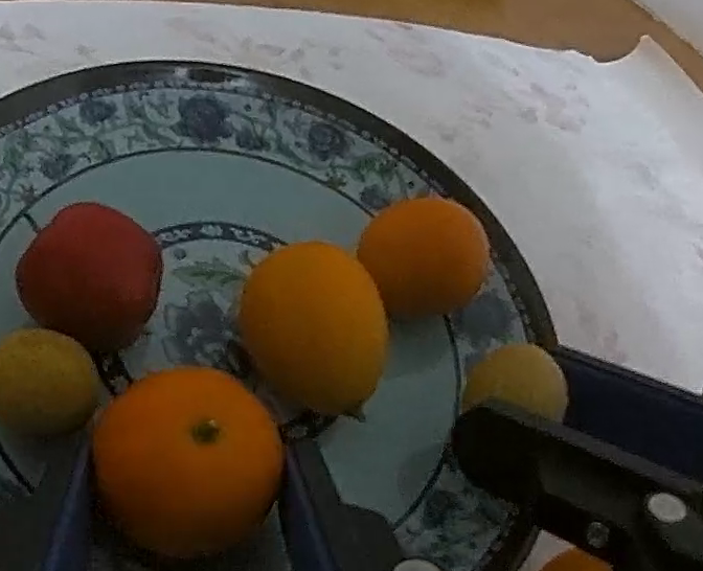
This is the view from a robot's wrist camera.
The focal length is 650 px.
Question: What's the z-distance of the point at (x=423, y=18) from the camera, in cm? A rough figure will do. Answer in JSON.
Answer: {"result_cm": 32}

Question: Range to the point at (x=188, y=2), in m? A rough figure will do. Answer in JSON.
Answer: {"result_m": 0.26}

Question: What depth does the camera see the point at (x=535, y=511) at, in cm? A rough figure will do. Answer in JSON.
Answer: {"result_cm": 11}

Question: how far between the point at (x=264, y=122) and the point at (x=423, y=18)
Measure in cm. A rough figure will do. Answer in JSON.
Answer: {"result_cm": 17}

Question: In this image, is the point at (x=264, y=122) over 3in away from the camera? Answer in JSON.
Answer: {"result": true}

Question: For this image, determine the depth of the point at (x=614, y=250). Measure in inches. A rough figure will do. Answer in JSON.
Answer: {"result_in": 9}

